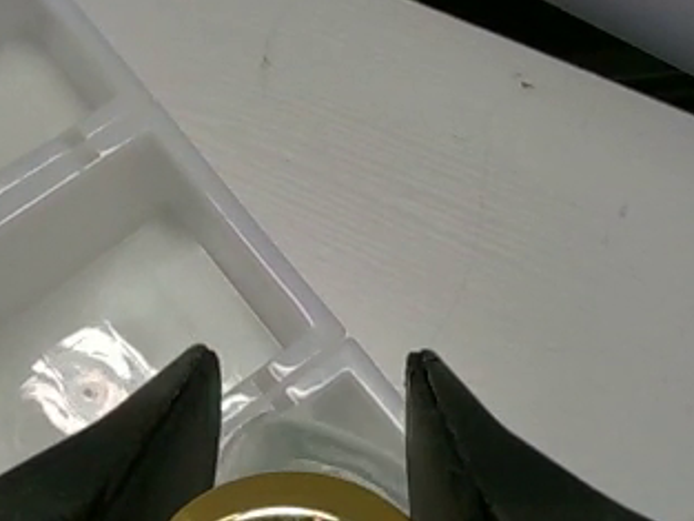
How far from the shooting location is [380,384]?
0.314m

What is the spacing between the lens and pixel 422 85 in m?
0.445

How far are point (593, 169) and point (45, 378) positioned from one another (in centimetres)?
28.0

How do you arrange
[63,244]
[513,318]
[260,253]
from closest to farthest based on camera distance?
[260,253]
[63,244]
[513,318]

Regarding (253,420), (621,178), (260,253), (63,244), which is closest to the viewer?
(253,420)

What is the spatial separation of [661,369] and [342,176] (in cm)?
17.7

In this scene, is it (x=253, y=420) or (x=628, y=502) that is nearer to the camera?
(x=253, y=420)

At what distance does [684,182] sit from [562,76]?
0.083 metres

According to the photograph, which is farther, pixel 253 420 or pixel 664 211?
pixel 664 211

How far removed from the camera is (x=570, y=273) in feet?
1.371

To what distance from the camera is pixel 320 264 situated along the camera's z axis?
41.0cm

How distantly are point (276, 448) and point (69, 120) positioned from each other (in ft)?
0.683

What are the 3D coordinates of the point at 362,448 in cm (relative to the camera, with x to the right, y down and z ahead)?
(0.6, 6.9, 31.6)

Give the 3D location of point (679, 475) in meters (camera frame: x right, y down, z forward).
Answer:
(0.151, 0.098, 0.390)

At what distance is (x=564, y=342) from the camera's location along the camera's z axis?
0.406 m

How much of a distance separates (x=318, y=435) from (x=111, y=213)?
136mm

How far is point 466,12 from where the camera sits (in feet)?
1.583

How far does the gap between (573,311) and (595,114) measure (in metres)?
0.107

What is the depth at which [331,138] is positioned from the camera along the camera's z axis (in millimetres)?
432

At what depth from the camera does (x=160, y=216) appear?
403mm

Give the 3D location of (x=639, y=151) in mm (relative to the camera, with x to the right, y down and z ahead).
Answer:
(149, -55, 442)

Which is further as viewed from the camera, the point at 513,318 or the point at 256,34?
the point at 256,34

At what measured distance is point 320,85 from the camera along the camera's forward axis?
0.440 metres
